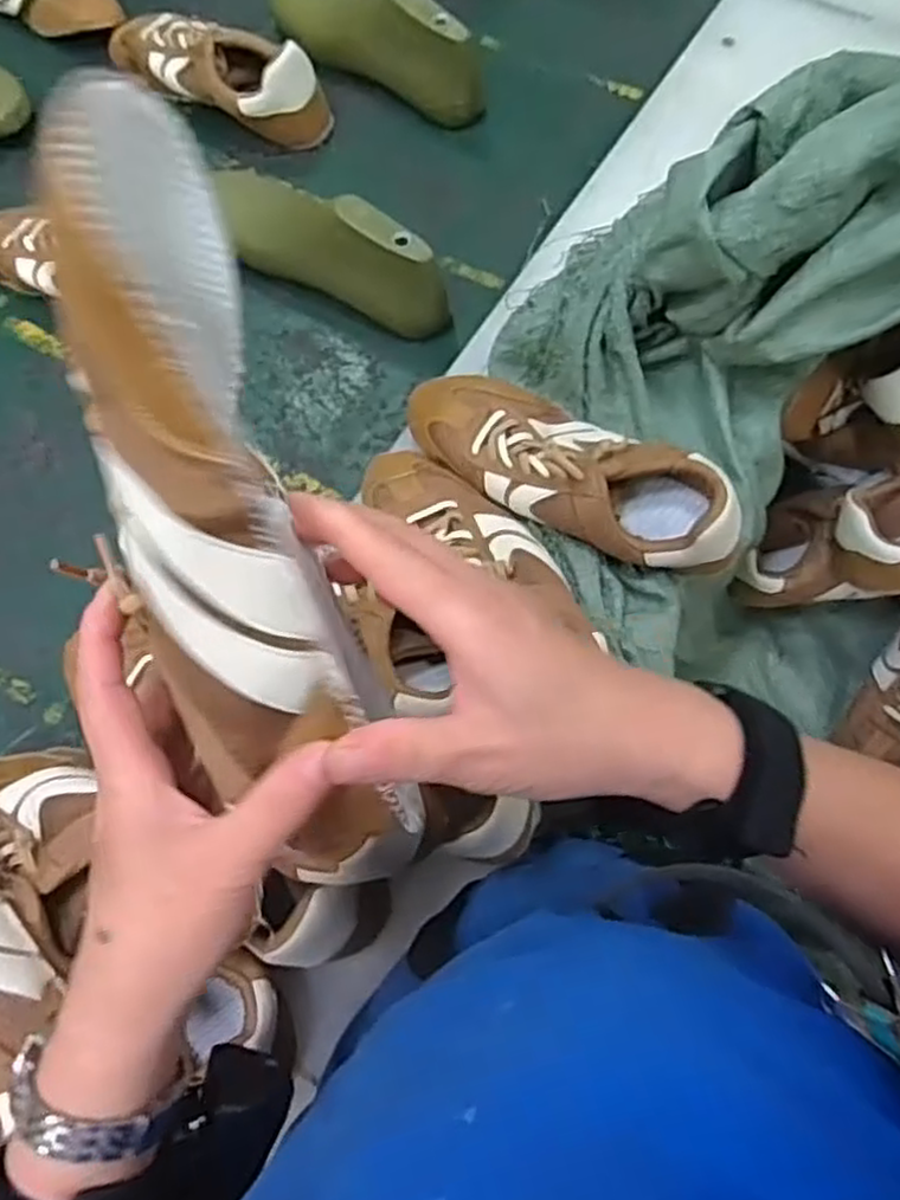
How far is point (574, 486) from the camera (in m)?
0.561
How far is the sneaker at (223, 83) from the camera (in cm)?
83.4
